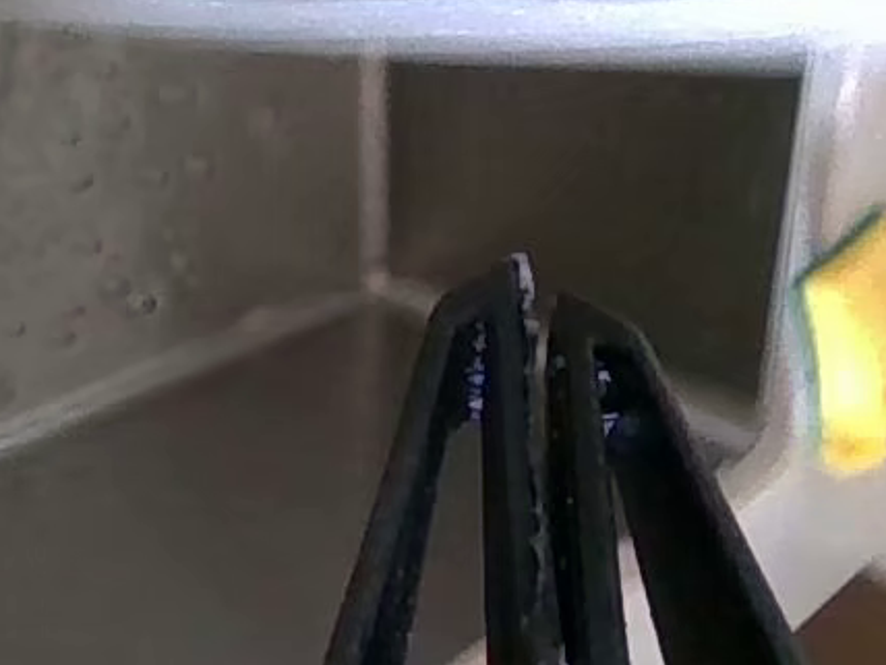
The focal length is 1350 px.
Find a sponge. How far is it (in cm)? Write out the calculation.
Position in the image: (860, 336)
Edge pixels: (826, 470), (869, 207)
Size in the image = √((869 − 826)² + (470 − 207)²) = 266 px
Physical size ≈ 10.6 cm
Depth = focal length × physical size / size in the image = 1350 × 10.6 / 266 = 53.8 cm
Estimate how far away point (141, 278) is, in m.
0.530
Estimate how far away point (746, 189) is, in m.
0.501
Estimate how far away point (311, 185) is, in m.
0.584
